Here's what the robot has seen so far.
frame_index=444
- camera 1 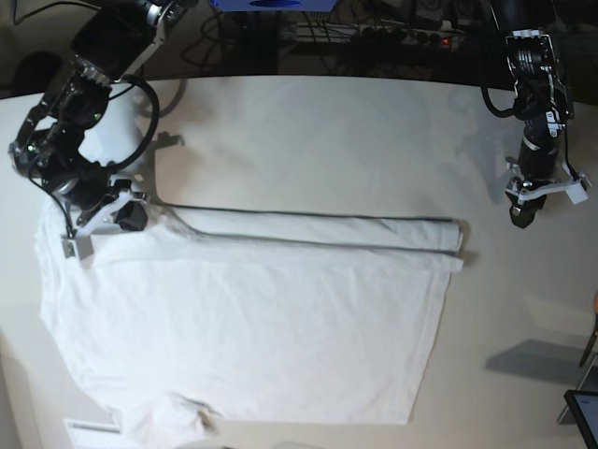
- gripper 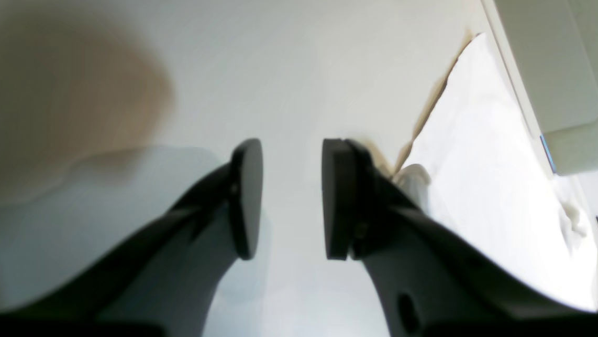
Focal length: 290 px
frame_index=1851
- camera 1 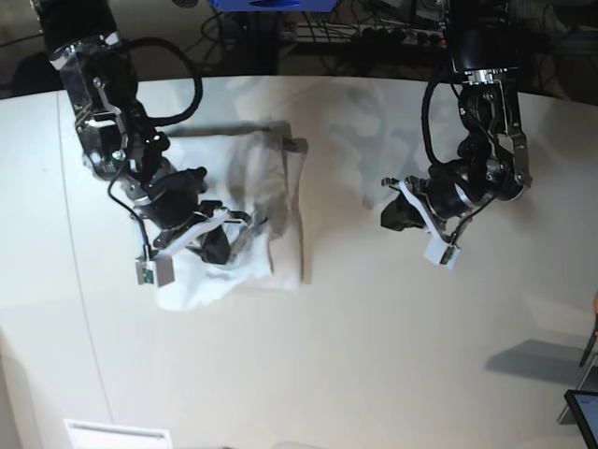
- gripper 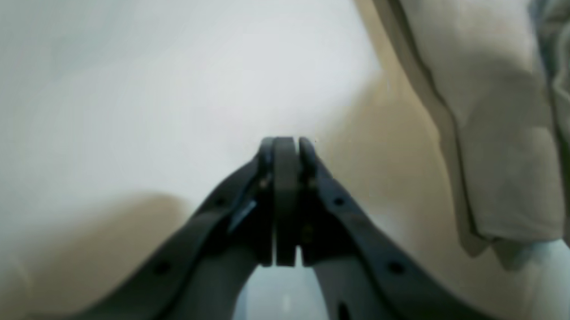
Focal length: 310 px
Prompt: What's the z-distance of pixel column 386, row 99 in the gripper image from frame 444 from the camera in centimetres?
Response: 24.6 cm

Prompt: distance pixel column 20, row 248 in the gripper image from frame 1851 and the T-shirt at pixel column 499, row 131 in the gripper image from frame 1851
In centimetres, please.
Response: 25.9 cm

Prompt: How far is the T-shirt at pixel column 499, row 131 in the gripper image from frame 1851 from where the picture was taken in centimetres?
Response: 18.7 cm

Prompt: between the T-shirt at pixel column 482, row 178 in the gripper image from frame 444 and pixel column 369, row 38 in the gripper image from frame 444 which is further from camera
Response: the T-shirt at pixel column 482, row 178 in the gripper image from frame 444

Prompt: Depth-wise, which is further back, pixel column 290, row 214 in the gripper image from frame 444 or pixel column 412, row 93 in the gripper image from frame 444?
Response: pixel column 412, row 93 in the gripper image from frame 444

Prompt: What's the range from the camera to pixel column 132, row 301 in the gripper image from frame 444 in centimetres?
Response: 5.2 cm

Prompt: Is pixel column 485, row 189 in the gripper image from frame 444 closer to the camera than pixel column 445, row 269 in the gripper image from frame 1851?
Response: no

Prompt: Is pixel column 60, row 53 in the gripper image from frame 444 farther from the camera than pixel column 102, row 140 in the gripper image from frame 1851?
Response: no

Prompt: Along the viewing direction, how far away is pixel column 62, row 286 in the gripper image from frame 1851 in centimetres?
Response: 13.5 cm

